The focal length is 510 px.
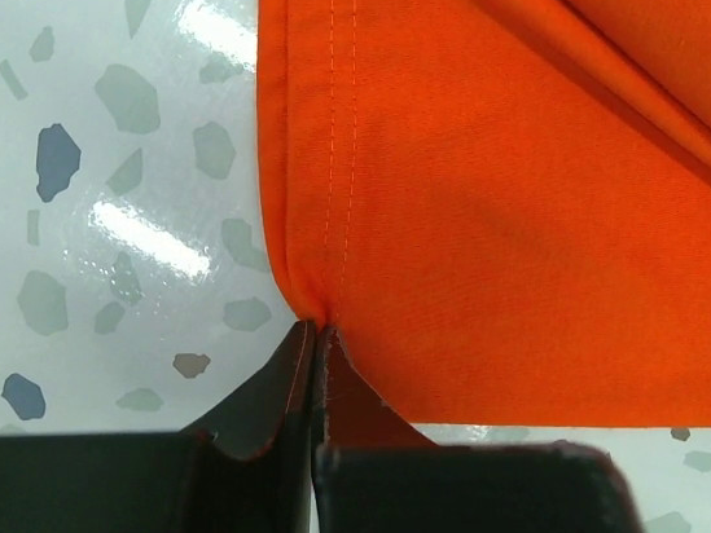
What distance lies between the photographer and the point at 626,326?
0.153m

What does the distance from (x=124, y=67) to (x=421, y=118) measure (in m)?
0.083

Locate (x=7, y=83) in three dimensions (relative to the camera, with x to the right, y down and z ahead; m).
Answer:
(-0.096, -0.050, 0.134)

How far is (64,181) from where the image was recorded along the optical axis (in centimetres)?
14.0

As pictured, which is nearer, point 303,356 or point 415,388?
point 303,356

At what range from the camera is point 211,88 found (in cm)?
13.7

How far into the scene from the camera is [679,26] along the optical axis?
12.0 cm

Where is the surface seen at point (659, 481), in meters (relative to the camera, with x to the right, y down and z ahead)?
(0.101, 0.071, 0.169)

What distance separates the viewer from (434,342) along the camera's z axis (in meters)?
0.151

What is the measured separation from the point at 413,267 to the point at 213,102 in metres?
0.073

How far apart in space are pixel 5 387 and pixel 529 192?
16.8 cm

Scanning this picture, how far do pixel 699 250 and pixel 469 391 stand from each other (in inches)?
3.15

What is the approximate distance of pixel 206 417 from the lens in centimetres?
8.4

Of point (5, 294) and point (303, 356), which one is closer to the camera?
point (303, 356)

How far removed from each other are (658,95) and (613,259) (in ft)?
0.153

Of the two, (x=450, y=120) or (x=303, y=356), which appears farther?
(x=450, y=120)

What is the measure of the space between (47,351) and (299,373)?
0.309 ft

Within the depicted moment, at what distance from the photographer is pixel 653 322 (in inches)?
6.04

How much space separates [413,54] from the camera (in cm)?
13.6

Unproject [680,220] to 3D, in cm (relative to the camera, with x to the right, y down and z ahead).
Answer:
(9.5, -1.3, 14.8)

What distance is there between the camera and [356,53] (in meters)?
0.136
